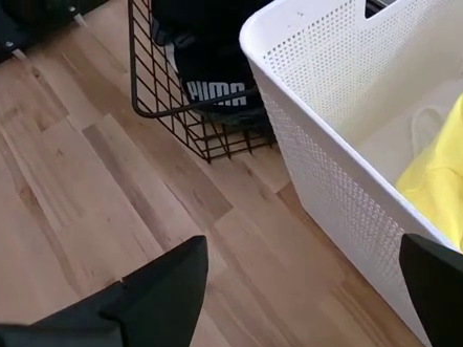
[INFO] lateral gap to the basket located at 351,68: Right 5 centimeters
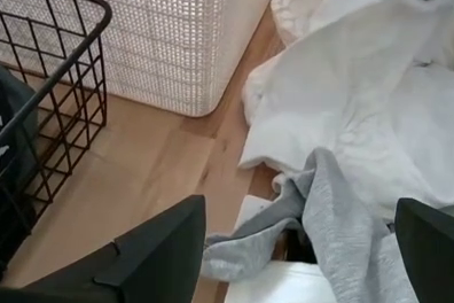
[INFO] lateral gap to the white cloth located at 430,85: Right 16 centimeters
